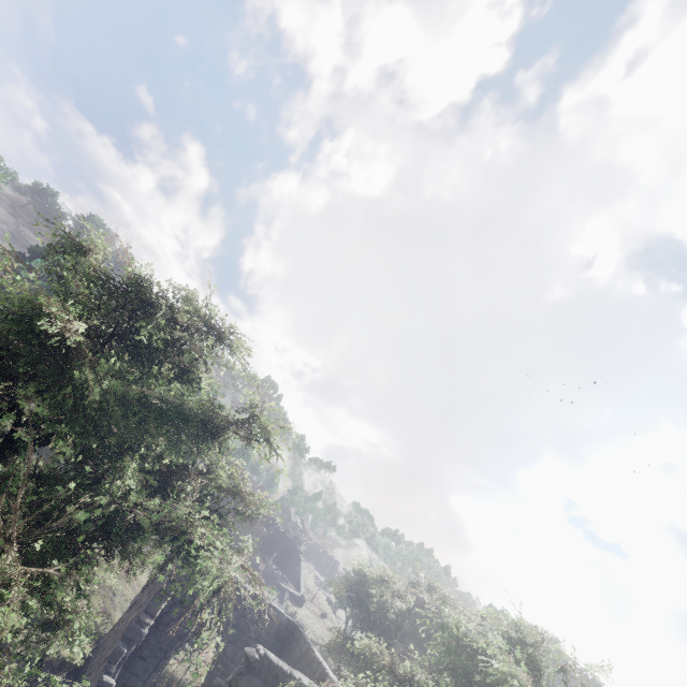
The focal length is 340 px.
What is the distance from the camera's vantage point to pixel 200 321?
5.86 metres

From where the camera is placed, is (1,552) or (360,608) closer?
(1,552)

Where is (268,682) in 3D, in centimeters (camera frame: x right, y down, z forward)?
(-177, 803, 815)

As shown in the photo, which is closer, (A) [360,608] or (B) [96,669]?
(B) [96,669]

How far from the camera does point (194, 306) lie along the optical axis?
230 inches

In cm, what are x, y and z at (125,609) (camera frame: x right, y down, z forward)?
(-954, 1160, 1500)

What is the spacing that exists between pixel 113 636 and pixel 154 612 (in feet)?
5.72

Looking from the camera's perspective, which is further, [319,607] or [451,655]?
[319,607]

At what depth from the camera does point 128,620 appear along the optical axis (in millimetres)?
10766

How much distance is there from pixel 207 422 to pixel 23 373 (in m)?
2.97

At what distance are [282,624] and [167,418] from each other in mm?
12850

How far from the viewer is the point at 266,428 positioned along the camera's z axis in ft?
18.6

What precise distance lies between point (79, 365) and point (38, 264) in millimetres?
32510

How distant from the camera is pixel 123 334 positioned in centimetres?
561

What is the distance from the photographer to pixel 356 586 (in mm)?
19875

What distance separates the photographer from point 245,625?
1291 centimetres

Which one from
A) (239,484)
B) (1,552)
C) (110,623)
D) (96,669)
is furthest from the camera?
(110,623)

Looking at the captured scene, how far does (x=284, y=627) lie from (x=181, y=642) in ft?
12.2

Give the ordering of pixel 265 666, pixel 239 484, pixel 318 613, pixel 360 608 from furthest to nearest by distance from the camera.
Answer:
pixel 318 613 → pixel 360 608 → pixel 265 666 → pixel 239 484

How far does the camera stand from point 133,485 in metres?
5.56

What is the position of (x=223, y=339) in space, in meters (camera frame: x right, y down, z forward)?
(-2.11, -0.07, 6.06)

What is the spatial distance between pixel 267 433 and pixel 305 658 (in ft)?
37.7

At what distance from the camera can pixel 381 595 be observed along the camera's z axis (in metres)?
18.0
